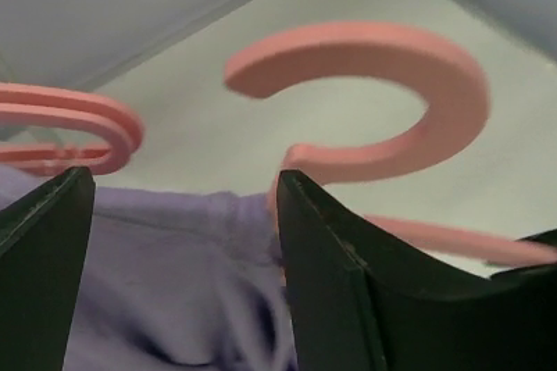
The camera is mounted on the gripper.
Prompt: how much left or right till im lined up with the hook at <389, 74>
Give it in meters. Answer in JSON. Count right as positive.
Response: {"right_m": 0.057}

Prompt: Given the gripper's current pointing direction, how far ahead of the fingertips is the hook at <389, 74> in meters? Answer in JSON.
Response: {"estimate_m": 0.023}

